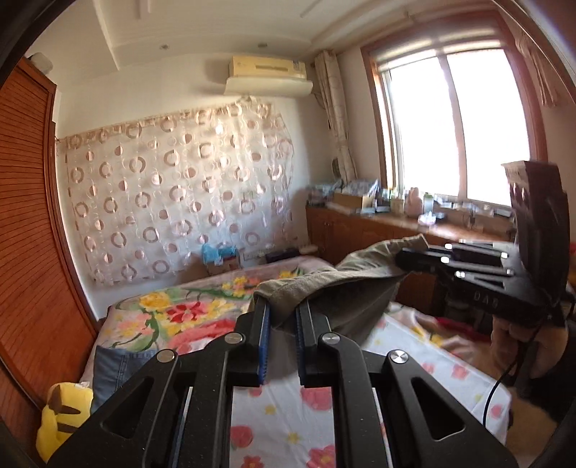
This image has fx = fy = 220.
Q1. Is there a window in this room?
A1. Yes, there is a large bright window on the right.

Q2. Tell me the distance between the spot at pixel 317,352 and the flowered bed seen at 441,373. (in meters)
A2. I'd say 0.4 metres.

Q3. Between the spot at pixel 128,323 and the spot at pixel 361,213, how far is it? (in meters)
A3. approx 1.7 metres

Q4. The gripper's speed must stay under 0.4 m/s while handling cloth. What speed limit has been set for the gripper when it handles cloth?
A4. 0.4 m/s

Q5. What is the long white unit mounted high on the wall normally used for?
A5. It looks like an air conditioner, which is normally used to cool a room.

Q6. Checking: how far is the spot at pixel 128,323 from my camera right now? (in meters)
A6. Close to 0.9 metres.

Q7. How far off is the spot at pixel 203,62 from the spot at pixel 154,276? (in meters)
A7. 2.0 metres or so.

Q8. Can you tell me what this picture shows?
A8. A robot gripper holds up a greyish cloth over a bed with a colourful floral cover, in a bright room with a large window and a patterned curtain.

